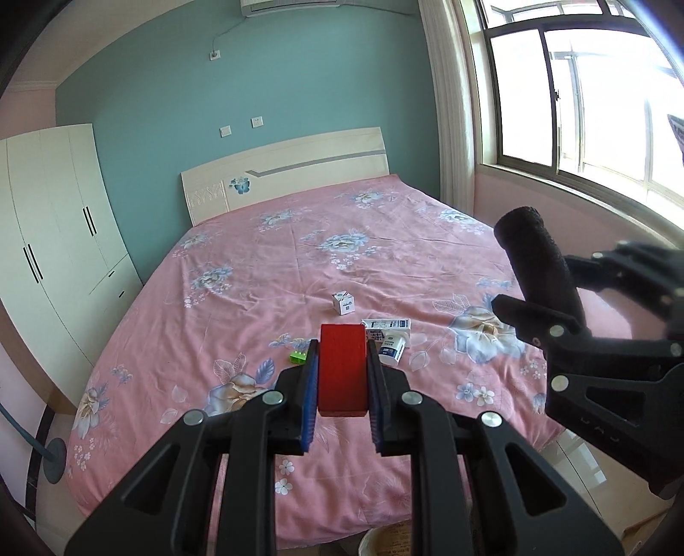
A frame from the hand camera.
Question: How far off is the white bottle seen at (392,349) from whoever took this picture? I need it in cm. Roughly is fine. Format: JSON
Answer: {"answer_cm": 53}

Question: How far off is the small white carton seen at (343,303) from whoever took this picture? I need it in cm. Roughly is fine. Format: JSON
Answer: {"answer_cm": 71}

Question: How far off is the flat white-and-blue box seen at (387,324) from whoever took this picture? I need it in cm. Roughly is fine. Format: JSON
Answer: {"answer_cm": 60}

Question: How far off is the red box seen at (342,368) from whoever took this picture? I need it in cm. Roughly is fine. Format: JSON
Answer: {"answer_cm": 10}

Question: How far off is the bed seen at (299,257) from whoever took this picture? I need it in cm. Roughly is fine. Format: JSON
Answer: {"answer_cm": 107}

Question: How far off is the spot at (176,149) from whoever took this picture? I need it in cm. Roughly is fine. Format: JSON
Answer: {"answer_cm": 168}

